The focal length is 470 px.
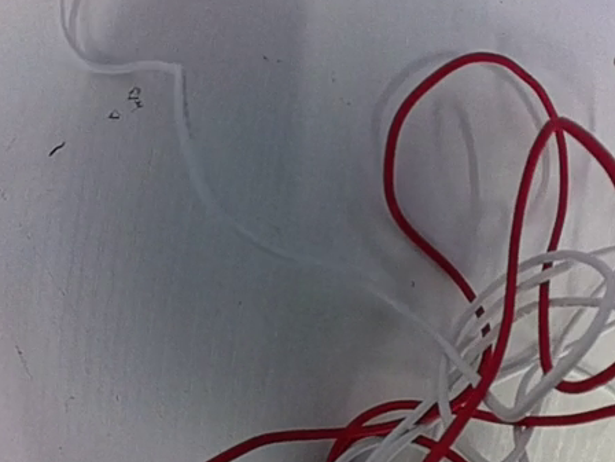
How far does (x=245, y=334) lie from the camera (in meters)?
0.091

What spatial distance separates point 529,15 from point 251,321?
9.2 cm

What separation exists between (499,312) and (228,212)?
0.060 metres

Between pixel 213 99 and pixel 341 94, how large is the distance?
0.026 metres

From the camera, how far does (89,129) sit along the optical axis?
0.089 meters

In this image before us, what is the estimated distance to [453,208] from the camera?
0.092m

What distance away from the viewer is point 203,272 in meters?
0.091

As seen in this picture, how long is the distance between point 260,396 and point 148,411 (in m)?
0.025

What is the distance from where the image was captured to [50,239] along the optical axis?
0.293ft

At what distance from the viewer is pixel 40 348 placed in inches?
3.51

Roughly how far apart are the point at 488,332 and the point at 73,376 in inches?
3.55

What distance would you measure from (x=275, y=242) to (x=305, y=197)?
0.011 meters

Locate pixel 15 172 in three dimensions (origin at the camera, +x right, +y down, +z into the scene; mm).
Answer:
(-64, -14, 89)

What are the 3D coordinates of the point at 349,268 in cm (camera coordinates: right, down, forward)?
(0.8, 0.7, 9.2)

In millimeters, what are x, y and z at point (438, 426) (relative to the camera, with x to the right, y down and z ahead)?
(28, 42, 92)

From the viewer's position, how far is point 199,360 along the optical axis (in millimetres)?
91

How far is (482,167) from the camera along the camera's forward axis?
9.2 centimetres

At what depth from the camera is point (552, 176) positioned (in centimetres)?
9.3
